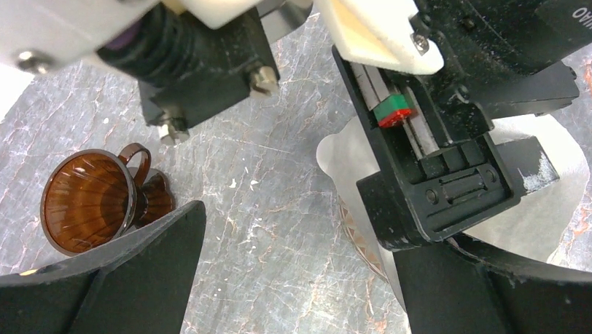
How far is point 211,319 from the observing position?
343mm

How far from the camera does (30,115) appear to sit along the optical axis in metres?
0.444

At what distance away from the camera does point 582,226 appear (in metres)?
0.289

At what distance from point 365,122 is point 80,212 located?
36.2 centimetres

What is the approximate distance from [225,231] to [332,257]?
0.402 feet

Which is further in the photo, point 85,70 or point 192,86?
point 85,70

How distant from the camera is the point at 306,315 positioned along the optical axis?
1.064 ft

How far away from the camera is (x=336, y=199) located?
1.111 feet

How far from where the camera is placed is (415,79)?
0.076 meters

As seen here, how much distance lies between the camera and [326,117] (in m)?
0.356

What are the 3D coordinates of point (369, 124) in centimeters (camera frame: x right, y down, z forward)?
(1.9, -1.1, 8.1)

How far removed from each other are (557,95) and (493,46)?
3.8cm

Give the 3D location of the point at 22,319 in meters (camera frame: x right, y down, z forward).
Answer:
(-0.046, 0.026, 0.053)

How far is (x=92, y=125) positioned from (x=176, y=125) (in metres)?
0.444

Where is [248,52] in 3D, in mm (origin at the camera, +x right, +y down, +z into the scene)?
(-7, -18, 49)

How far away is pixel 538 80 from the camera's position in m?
0.096

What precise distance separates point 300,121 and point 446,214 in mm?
290

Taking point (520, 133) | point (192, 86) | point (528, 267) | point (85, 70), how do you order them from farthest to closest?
1. point (85, 70)
2. point (520, 133)
3. point (528, 267)
4. point (192, 86)

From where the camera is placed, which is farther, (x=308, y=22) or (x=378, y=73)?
(x=308, y=22)

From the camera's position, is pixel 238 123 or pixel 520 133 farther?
pixel 238 123

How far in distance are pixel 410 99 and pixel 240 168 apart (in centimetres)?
30.4

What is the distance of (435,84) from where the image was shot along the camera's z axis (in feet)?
0.252

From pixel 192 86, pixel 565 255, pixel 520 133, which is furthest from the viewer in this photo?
pixel 565 255
